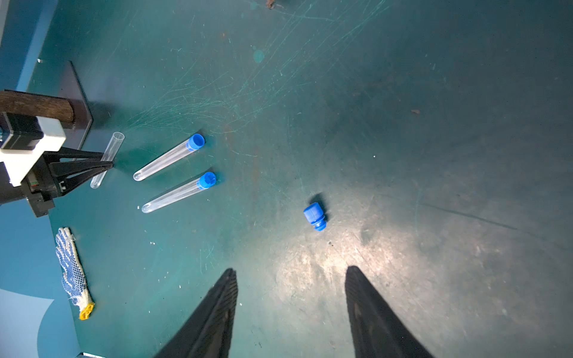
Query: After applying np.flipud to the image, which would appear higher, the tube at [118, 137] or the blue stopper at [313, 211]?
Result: the blue stopper
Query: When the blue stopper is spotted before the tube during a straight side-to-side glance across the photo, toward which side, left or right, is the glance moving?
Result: left
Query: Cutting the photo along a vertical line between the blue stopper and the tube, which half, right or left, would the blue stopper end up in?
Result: right
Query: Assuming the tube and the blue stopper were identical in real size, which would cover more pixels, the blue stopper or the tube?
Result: the blue stopper
